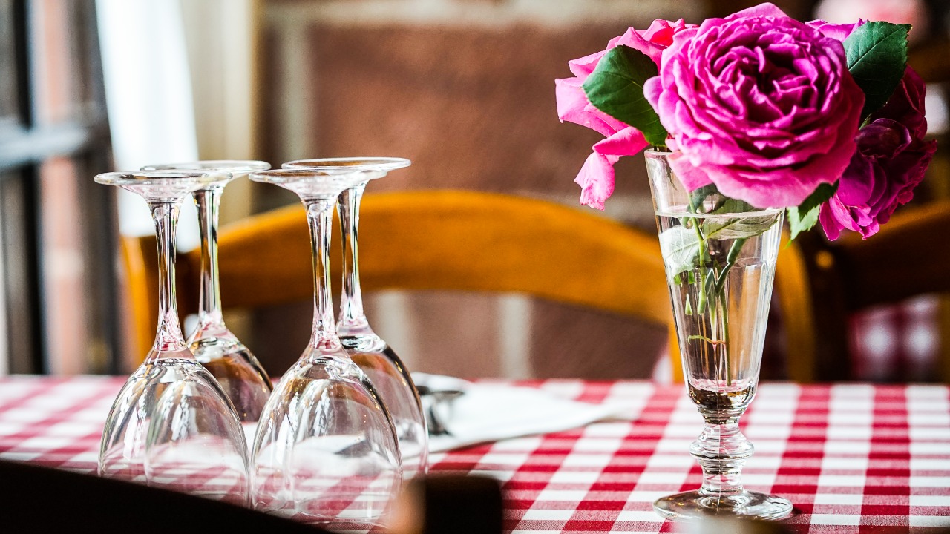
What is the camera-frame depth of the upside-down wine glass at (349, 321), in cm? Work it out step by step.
Edges: (383, 157), (405, 478)
True size parallel to the image plane: about 17.2 cm
Size in pixels = sqrt((405 - 383)^2 + (478 - 157)^2) = 322 px
Focal length: about 2320 px
Distance = focal length * true size / size in pixels = 2320 * 17.2 / 322 = 123.9 cm
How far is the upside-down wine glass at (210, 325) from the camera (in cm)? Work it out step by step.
Edges: (244, 160), (249, 445)
True size parallel to the image plane: about 15.2 cm
Size in pixels = sqrt((249 - 244)^2 + (445 - 160)^2) = 285 px
Distance = focal length * true size / size in pixels = 2320 * 15.2 / 285 = 123.7 cm
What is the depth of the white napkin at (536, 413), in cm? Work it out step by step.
Edges: (429, 449), (633, 412)
True size parallel to the image plane: about 13.0 cm
Size in pixels = sqrt((633 - 429)^2 + (449 - 412)^2) = 207 px
Distance = focal length * true size / size in pixels = 2320 * 13.0 / 207 = 145.7 cm
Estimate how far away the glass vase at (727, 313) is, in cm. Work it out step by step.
Edges: (662, 150), (674, 520)
True size parallel to the image plane: about 18.8 cm
Size in pixels = sqrt((674 - 662)^2 + (520 - 150)^2) = 370 px
Distance = focal length * true size / size in pixels = 2320 * 18.8 / 370 = 117.9 cm
